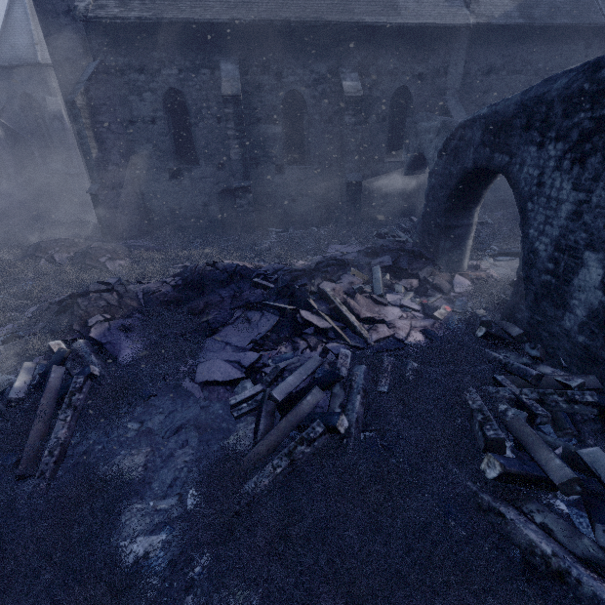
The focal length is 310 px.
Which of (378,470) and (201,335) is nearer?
(378,470)

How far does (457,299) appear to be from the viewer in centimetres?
744

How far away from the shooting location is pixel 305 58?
11272mm

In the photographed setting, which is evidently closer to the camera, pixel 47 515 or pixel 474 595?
pixel 474 595

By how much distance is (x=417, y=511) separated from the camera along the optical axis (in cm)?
300

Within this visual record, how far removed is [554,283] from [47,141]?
25.3 m

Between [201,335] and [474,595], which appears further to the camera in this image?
[201,335]

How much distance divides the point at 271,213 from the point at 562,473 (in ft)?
41.1

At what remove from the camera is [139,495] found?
3.58 metres

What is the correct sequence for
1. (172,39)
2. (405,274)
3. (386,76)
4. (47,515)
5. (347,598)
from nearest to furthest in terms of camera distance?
(347,598) → (47,515) → (405,274) → (172,39) → (386,76)

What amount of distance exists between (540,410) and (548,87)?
4.72 m

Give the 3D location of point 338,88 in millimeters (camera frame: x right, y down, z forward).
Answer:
(1363, -8114, 11764)

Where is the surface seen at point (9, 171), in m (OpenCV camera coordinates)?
(-16.16, -7.24, 17.36)

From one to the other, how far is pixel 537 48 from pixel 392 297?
1339 cm

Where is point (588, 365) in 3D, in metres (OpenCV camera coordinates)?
(3.96, 0.87, 4.27)

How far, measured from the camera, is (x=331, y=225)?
12976mm

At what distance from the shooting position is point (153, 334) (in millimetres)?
6152

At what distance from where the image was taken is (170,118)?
11.8 metres

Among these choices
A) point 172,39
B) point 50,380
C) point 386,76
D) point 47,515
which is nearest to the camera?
point 47,515

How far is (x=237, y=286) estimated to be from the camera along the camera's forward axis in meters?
7.57

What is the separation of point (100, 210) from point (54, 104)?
11234 millimetres

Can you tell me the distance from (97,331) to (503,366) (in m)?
7.04

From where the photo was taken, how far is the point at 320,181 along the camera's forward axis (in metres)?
13.2
